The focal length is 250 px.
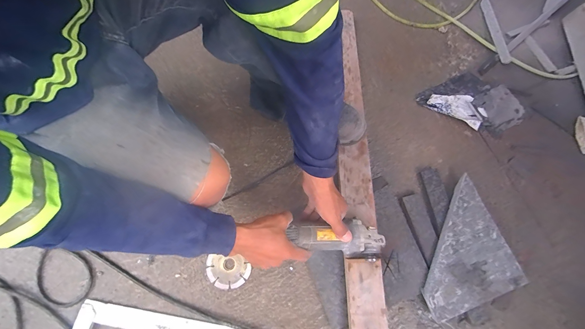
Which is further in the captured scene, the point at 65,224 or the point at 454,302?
the point at 454,302

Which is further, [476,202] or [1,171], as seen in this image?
[476,202]

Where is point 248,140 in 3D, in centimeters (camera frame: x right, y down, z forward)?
(-12.0, -6.7, 67.6)

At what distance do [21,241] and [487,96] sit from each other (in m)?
0.98

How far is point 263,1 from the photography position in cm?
22.2

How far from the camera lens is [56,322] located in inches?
21.97

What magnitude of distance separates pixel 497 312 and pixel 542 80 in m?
0.66

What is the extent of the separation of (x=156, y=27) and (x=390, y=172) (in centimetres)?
59.7

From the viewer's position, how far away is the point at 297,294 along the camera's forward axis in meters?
0.58

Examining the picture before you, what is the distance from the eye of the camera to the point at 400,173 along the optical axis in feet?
2.17

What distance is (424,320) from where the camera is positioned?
571mm

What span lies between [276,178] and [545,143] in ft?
2.44

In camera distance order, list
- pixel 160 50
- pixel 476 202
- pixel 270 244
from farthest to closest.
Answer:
pixel 160 50 → pixel 476 202 → pixel 270 244

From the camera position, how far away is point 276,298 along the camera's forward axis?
1.898 feet

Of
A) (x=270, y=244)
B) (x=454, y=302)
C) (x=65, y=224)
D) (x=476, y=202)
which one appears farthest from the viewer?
(x=476, y=202)

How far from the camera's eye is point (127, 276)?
583 mm

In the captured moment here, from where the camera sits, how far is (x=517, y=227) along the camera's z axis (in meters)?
0.62

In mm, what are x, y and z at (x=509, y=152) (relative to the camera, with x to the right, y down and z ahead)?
(588, -33, 668)

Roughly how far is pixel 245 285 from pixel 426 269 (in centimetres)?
42.7

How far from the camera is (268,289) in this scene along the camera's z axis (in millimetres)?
582

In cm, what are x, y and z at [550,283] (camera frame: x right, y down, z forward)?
(61.8, 28.4, 59.2)

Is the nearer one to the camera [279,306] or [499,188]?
[279,306]

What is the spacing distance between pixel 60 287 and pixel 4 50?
2.006 feet
